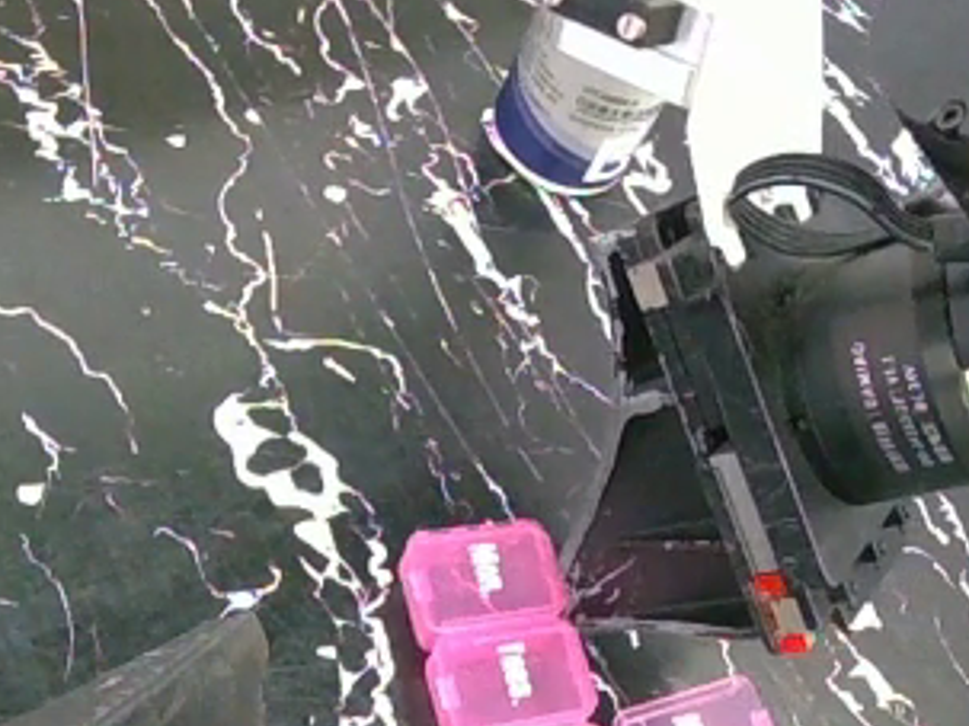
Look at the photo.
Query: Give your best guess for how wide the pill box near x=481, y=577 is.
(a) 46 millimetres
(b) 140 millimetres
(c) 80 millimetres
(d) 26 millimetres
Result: d
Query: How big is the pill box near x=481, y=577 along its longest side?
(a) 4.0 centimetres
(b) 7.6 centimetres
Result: a
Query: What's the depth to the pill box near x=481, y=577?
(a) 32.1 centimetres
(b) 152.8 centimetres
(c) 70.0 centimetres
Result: a
